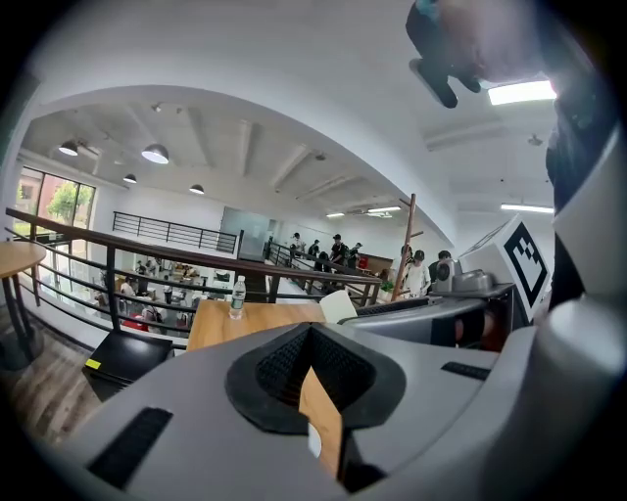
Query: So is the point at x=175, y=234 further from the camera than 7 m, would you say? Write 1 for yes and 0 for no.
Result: 0
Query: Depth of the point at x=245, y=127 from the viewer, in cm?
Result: 268.5 cm or so.
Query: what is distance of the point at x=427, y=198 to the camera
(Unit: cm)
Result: That's 195.0 cm.
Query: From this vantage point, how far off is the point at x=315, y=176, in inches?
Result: It's 168.1 in away.
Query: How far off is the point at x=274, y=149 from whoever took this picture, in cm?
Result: The point at x=274, y=149 sits about 341.3 cm away.
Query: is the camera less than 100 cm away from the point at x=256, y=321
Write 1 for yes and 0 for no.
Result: 1
